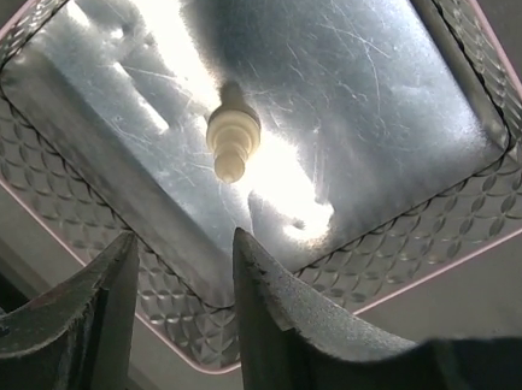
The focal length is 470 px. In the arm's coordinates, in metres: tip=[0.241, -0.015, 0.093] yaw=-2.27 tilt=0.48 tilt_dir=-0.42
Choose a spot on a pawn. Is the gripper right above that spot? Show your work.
Pawn: at (234, 137)
Going straight down, the gripper lands at: (211, 151)
Gap right in the image ≈ 0.011 m
Gap up in the image ≈ 0.013 m
Image right, in the arm's axes = (cos(yaw), sin(yaw)) = (cos(-2.27), sin(-2.27)) = (-0.644, -0.765)
Image up, in the arm's axes = (-sin(yaw), cos(yaw)) = (0.765, -0.644)
Move = gap right × image right + gap up × image up = 0.011 × (-0.644, -0.765) + 0.013 × (0.765, -0.644) = (0.003, -0.017) m
Target = tip + move = (0.241, -0.015) + (0.003, -0.017) = (0.244, -0.032) m
Distance to move = √(0.003² + (-0.017)²) = 0.017 m
Lined up (within 0.02 m)? 0.017 < 0.02, so yes
